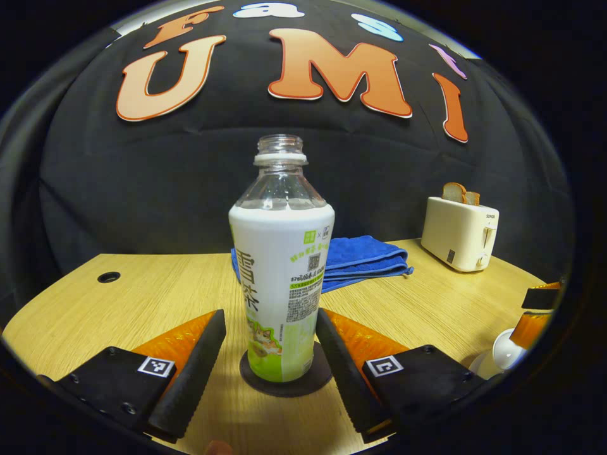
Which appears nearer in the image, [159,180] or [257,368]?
[257,368]

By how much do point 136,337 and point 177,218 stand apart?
30.8 centimetres

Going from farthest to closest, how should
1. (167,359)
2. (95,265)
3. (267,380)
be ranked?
(95,265) → (267,380) → (167,359)

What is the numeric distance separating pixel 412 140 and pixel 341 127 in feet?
0.680

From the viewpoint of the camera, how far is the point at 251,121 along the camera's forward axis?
1.153 ft

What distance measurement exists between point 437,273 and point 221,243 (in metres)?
0.474

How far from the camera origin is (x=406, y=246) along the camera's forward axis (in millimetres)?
490

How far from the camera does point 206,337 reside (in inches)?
3.79

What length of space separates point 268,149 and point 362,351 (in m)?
0.134

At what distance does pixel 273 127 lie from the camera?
1.205 feet

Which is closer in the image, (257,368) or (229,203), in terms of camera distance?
(257,368)

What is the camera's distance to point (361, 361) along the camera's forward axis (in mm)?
80

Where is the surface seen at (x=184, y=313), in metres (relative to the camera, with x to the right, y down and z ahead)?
(-0.156, 0.134, 0.215)

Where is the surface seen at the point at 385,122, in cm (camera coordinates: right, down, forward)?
(20.7, -27.7, 39.4)

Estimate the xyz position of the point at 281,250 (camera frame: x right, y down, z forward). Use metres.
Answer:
(-0.010, 0.012, 0.090)

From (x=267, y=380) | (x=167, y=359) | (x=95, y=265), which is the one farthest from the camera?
(x=95, y=265)

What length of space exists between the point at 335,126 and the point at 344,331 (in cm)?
42.7

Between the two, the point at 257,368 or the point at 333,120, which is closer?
the point at 257,368

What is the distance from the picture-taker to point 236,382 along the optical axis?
0.417ft

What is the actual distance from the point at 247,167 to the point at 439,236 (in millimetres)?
462

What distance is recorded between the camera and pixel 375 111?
0.382m

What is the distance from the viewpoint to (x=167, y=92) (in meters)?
0.278

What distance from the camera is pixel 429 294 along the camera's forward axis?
0.272 m
